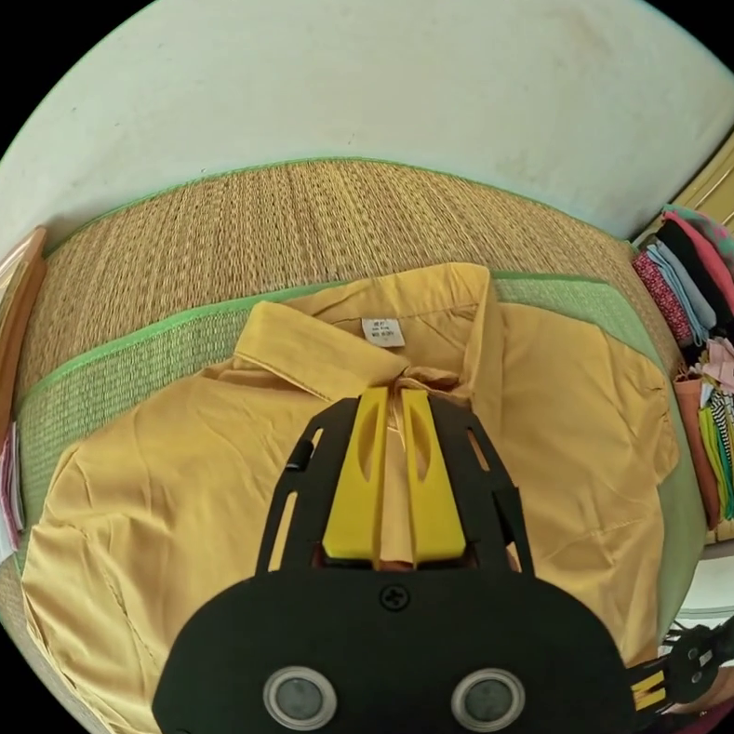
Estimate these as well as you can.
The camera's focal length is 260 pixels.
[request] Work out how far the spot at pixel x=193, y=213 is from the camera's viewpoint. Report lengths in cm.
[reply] 27 cm
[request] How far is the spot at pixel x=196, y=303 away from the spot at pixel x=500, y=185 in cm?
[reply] 62 cm
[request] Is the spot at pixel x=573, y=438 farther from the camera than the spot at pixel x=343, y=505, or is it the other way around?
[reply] The spot at pixel x=573, y=438
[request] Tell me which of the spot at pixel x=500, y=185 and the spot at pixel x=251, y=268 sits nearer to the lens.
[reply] The spot at pixel x=251, y=268
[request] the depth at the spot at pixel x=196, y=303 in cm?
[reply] 21 cm
